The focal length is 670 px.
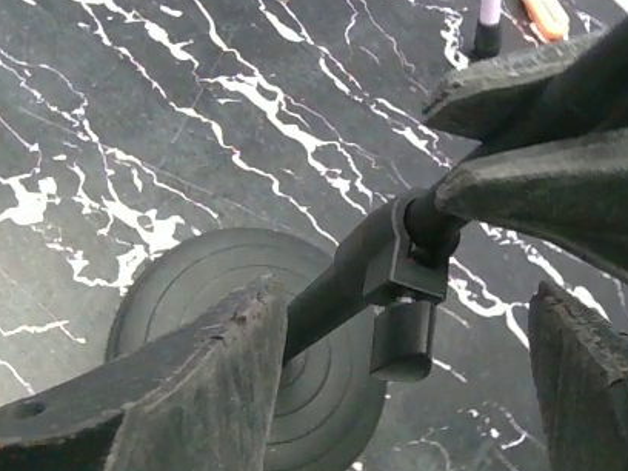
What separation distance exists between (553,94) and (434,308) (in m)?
0.057

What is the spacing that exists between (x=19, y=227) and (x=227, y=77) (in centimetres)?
13.2

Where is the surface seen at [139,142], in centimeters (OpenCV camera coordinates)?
(-7.9, -4.3, 32.1)

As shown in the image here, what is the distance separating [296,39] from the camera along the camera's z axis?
1.295ft

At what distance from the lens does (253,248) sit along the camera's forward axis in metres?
0.299

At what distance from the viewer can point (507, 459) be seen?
0.305 metres

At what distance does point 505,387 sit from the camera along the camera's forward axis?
32.4 centimetres

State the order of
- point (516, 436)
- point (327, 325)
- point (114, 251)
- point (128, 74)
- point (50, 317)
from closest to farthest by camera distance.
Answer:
point (327, 325) < point (50, 317) < point (114, 251) < point (516, 436) < point (128, 74)

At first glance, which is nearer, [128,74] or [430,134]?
[128,74]

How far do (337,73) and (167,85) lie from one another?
10.2 cm

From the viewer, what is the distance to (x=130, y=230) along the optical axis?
0.978 feet

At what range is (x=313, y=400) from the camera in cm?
26.5

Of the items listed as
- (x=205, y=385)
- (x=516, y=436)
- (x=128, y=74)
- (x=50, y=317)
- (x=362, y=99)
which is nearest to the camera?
(x=205, y=385)

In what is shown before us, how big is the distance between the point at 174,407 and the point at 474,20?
45.1cm

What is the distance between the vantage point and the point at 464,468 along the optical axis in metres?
0.295

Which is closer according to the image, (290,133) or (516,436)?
(516,436)

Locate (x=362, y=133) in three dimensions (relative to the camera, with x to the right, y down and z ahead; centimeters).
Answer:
(2.8, -5.8, 37.6)

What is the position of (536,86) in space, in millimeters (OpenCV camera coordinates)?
(40, -27, 114)

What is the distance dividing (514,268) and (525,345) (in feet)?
0.153

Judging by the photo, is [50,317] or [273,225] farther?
[273,225]

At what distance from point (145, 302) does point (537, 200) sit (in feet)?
0.631

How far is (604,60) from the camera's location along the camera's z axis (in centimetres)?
9.9

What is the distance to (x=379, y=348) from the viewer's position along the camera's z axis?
0.144 m
